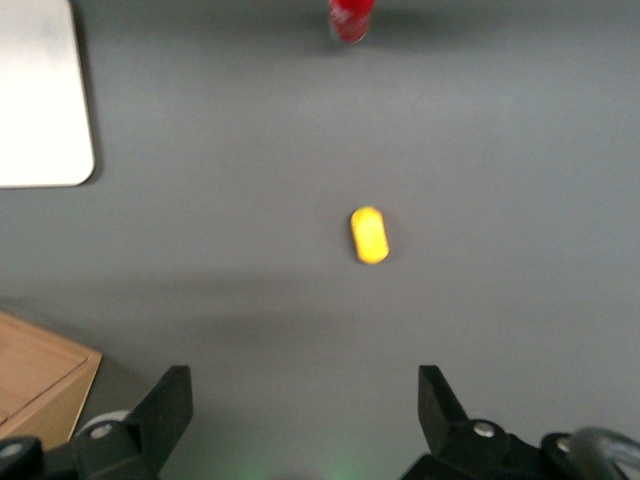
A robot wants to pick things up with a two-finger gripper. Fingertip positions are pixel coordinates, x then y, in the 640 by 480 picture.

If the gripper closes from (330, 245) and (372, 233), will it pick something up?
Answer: No

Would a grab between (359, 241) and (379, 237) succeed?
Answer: No

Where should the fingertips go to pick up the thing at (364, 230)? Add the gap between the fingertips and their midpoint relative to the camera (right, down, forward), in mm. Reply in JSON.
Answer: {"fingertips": [[347, 238], [389, 228]], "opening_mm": 63, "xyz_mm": [64, -10, 569]}

